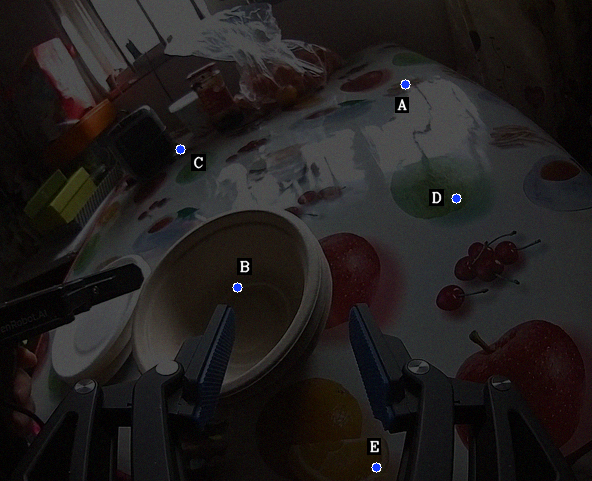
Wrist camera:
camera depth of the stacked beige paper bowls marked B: 0.208 meters
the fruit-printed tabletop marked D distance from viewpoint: 0.204 meters
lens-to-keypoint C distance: 0.576 meters
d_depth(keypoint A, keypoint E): 0.254 meters
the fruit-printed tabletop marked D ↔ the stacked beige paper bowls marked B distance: 0.183 meters
